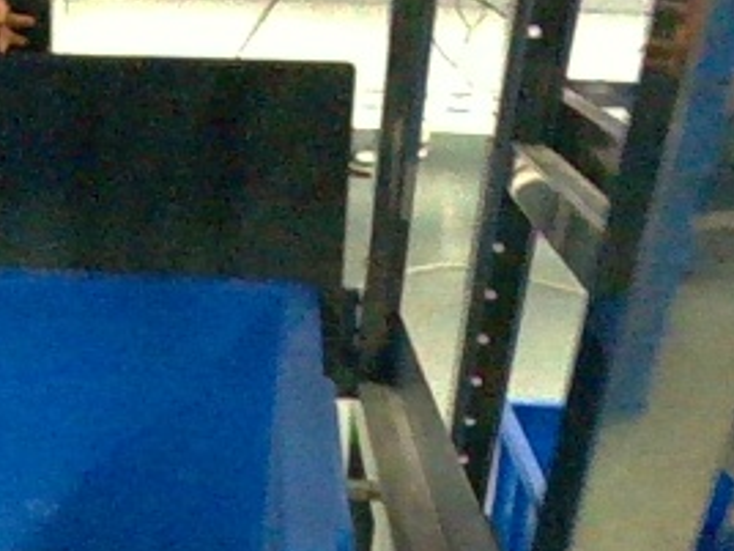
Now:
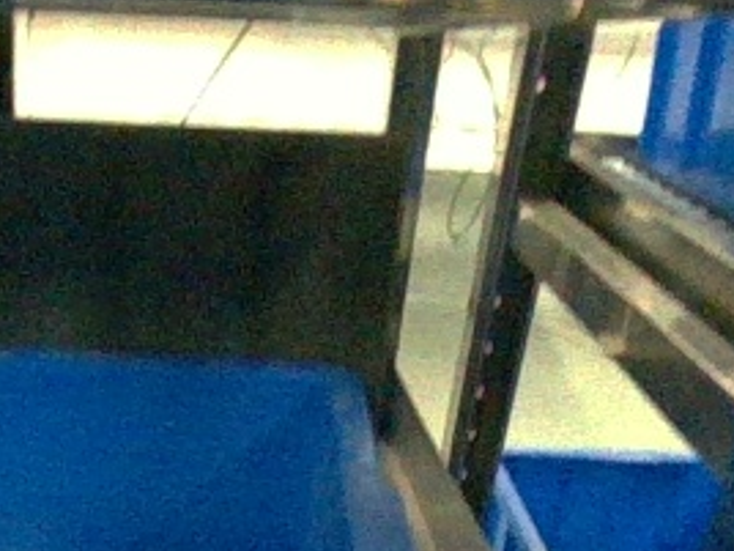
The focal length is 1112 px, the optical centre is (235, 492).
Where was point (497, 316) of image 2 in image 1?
[495, 263]
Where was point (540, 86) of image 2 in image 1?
[532, 36]
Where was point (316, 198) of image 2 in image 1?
[274, 123]
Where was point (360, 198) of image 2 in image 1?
[316, 123]
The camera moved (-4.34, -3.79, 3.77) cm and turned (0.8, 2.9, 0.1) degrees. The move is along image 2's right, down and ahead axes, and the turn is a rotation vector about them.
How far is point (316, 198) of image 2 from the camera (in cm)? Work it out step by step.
Same point in image 1: (274, 123)
Lens distortion: small
With the camera's turn undone = (274, 123) rotated by (-0.8, -2.9, -0.1) degrees = (217, 140)
Parallax in x = 217 - 316 = -99 px
Pixels from centre = 217 - 235 = -18 px
Depth = (focal length · move right - pixels from centre · move ahead) / parallax = (1112 · (-4.34) - (-18) · 3.77) / (-99) = (-4826.08 - (-67.86)) / (-99) = -4758.22 / (-99) = 48.1 cm
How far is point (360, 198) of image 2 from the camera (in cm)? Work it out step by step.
Same point in image 1: (316, 123)
Lens distortion: small
With the camera's turn undone = (316, 123) rotated by (-0.8, -2.9, -0.1) degrees = (259, 141)
Parallax in x = 259 - 360 = -101 px
Pixels from centre = 259 - 235 = 24 px
Depth = (focal length · move right - pixels from centre · move ahead) / parallax = (1112 · (-4.34) - 24 · 3.77) / (-101) = (-4826.08 - 90.48) / (-101) = -4916.56 / (-101) = 48.7 cm
